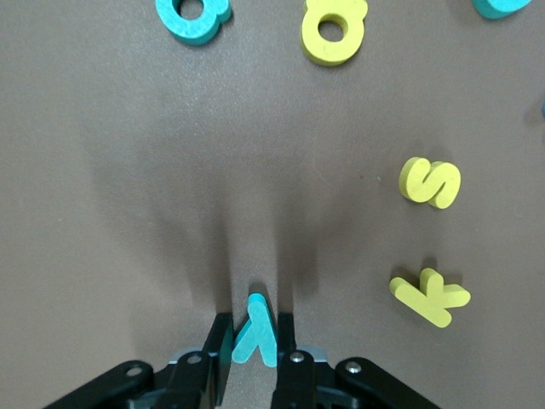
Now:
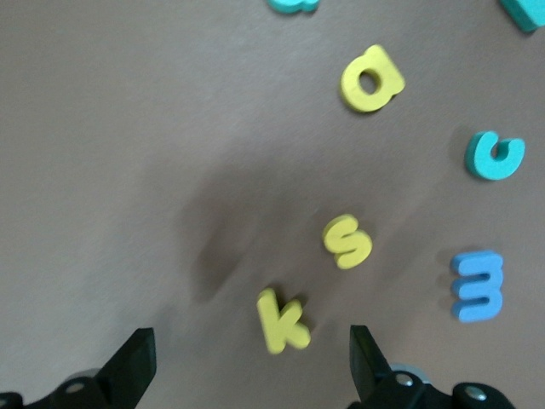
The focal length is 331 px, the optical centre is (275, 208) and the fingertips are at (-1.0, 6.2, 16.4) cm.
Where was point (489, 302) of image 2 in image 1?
out of view
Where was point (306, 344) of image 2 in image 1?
[468, 297]
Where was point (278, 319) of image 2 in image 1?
[425, 297]
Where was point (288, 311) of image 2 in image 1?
[428, 283]
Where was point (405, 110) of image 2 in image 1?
[384, 21]
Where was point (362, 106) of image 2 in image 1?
[345, 54]
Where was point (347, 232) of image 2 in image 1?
[425, 173]
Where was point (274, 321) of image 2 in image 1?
[423, 301]
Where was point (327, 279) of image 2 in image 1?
[438, 226]
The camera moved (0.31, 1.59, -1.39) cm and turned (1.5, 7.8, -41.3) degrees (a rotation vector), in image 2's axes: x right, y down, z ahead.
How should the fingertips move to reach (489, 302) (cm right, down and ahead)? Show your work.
In image 1: out of view, so can't triangulate
Estimated depth ≈ 17.3 cm
Right of the camera = (x - centre x) × depth / focal length = (489 - 275) × 17.3 / 331 = 11.2 cm
Down from the camera = (y - centre y) × depth / focal length = (302 - 208) × 17.3 / 331 = 4.9 cm
From the fingertips = (right, down, depth) - fingertips = (11.2, 4.9, 17.3) - (-1.0, 6.2, 16.4) = (12.2, -1.3, 0.9) cm
If I closed now, would that point be between the fingertips? no
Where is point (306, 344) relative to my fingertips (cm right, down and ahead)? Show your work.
In image 1: (468, 297)
Lens distortion: small
Without the rotation = (468, 297) rotated by (-1.5, -7.8, 41.3) degrees = (314, 388)
Parallax in y = 388 - 344 = 44 px
Pixels from centre = 388 - 208 = 180 px
Depth = (focal length × move down - pixels from centre × move ahead) / parallax = (331 × 1.59 - 180 × (-1.39)) / 44 = (526.29 - (-250.2)) / 44 = 776.49 / 44 = 17.6 cm
Right of the camera = (x - centre x) × depth / focal length = (306 - 275) × 17.6 / 331 = 1.6 cm
Down from the camera = (y - centre y) × depth / focal length = (344 - 208) × 17.6 / 331 = 7.2 cm
From the fingertips = (right, down, depth) - fingertips = (1.6, 7.2, 17.6) - (-1.0, 6.2, 16.4) = (2.6, 1.0, 1.2) cm
If I closed now, would that point be between the fingertips? maybe
